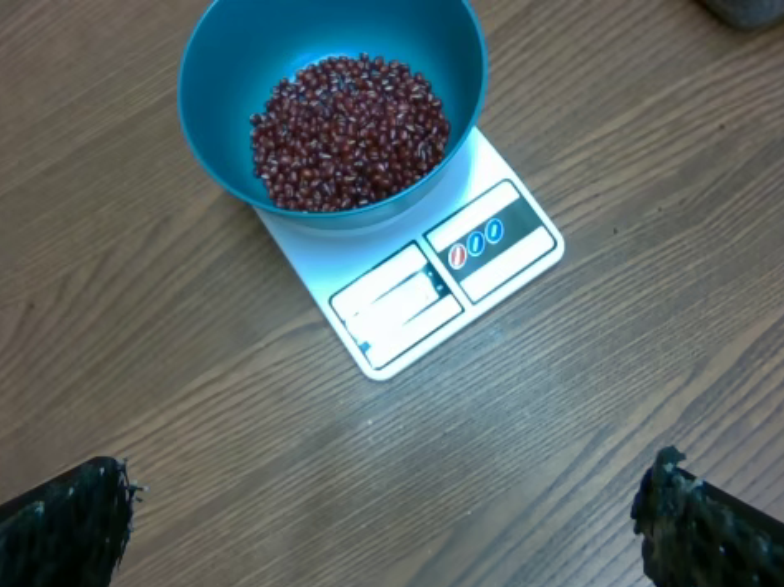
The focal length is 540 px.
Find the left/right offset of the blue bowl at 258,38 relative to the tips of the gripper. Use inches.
Maybe 3.2 inches to the left.
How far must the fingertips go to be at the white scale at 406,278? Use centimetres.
25.2 centimetres.
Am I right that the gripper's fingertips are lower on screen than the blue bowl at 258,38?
Yes.
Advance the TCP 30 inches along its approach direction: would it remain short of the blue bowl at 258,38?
no
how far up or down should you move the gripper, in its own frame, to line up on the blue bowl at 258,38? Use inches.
The up/down move of the end effector in its own frame that lines it up with the blue bowl at 258,38 is 2.8 inches up.
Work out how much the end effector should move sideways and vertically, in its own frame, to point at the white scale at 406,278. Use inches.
Move 0.4 inches to the right and 2.6 inches down.
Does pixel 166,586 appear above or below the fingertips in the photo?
In the photo, pixel 166,586 is below the fingertips.
